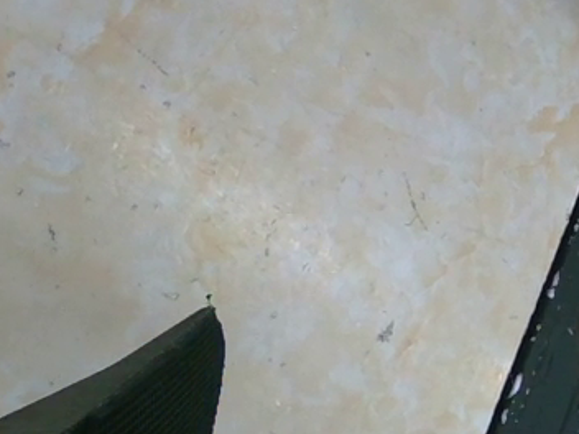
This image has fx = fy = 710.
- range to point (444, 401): 354 millimeters
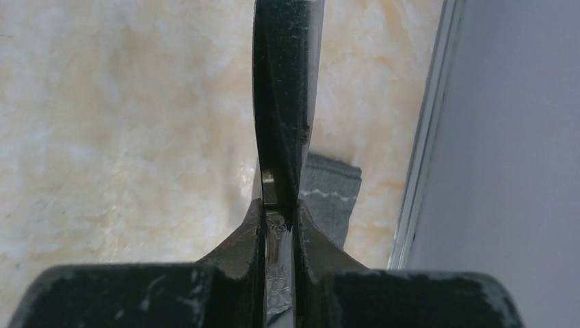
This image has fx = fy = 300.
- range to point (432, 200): 343 millimeters
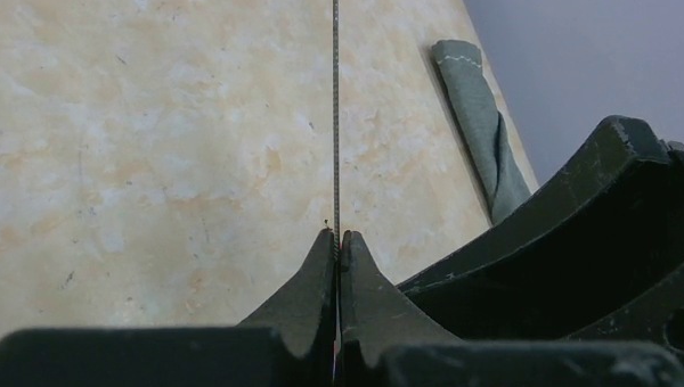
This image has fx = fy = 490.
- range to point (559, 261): 137 millimeters
